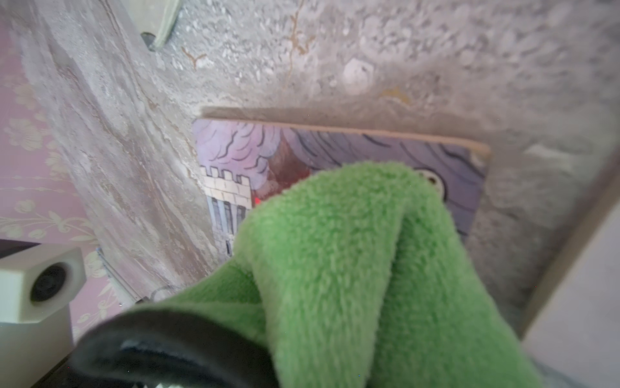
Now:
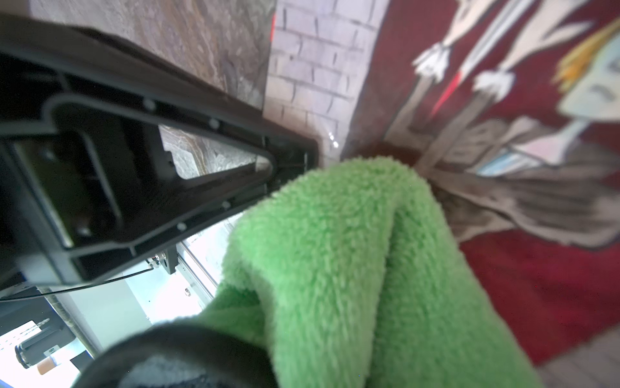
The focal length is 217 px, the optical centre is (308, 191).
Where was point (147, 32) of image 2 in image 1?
[177, 265]
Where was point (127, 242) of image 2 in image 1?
out of view
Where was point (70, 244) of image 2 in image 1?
out of view
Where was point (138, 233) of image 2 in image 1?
out of view
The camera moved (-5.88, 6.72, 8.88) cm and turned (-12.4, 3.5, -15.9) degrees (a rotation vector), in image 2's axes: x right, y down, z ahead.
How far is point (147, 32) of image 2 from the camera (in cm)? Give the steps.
In image 1: (177, 265)
Lens distortion: small, but non-square pixels can throw off triangulation
Estimated depth ~ 12.4 cm
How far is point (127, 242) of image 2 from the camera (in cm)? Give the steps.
In image 1: out of view, so can't triangulate
Estimated depth ~ 6.8 cm
